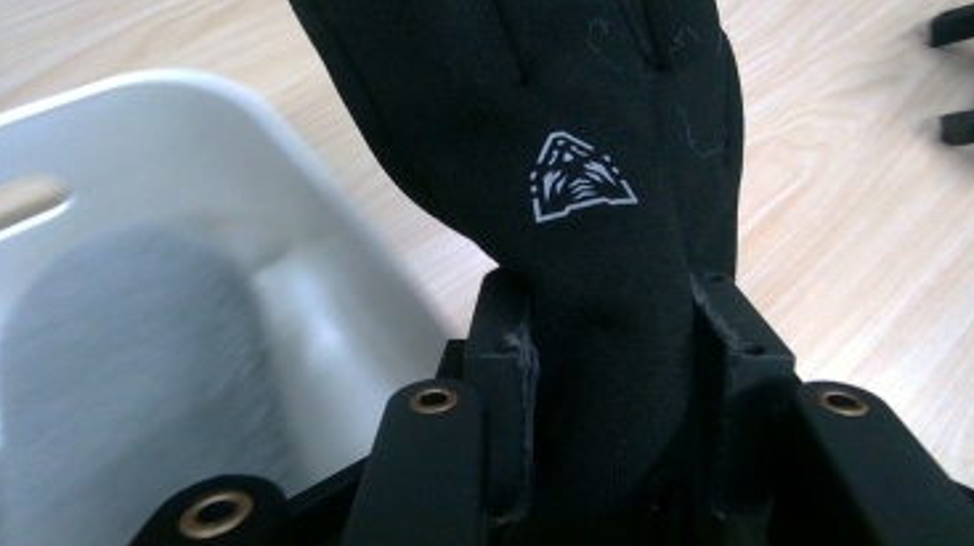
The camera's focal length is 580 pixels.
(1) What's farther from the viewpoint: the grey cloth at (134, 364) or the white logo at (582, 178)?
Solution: The grey cloth.
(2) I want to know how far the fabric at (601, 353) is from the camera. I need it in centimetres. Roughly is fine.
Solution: 8cm.
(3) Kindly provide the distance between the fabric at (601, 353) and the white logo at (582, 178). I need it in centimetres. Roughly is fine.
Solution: 3cm.
